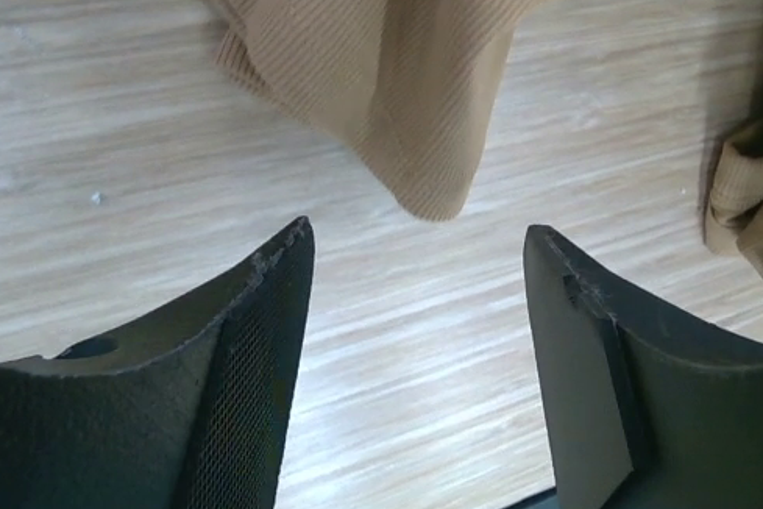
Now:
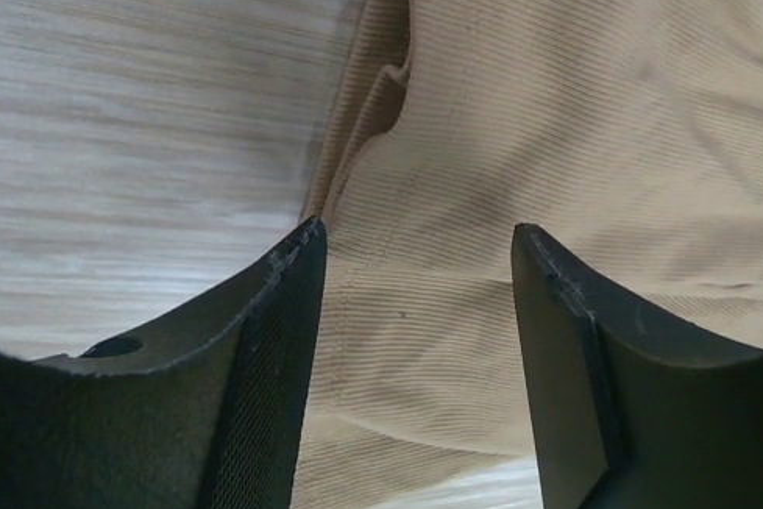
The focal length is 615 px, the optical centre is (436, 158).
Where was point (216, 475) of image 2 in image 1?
on the gripper
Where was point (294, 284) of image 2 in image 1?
on the gripper
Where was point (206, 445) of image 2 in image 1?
on the gripper
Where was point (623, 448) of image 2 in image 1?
on the gripper
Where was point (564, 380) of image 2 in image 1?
on the gripper
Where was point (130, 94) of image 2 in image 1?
out of view
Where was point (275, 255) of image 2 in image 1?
on the gripper
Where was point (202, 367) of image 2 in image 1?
on the gripper
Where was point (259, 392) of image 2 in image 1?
on the gripper
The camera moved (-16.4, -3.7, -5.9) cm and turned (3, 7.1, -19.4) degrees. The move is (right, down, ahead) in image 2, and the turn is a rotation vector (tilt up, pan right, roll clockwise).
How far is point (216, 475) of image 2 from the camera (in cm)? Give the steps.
Same point in image 1: it moves with the camera, so can't triangulate
Depth by eye ≈ 6.9 cm
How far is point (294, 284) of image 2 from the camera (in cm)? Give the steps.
Same point in image 1: it moves with the camera, so can't triangulate
Depth by eye ≈ 10.9 cm
